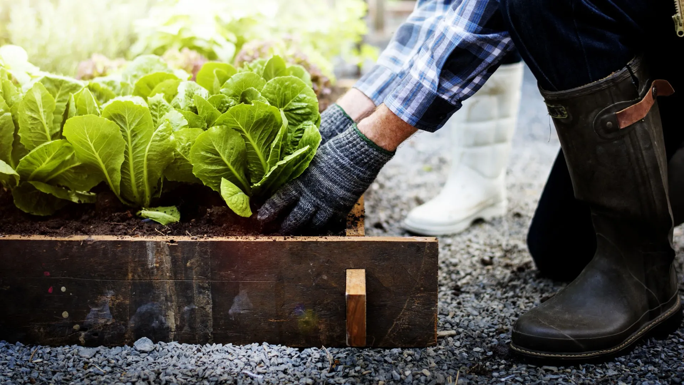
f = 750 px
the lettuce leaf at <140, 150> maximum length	0.158 meters
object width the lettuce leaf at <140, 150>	0.073 meters
